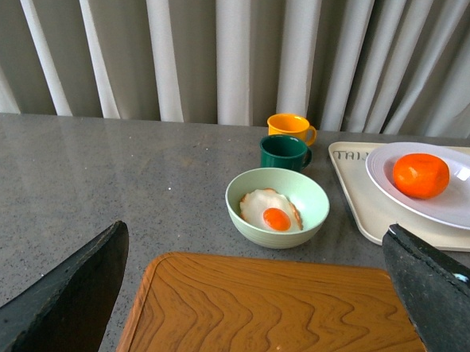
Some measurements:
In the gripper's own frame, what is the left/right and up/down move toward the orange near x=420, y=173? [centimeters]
Right: 27.3 centimeters, down: 16.6 centimeters.
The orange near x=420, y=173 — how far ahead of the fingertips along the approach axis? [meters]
0.309 meters.
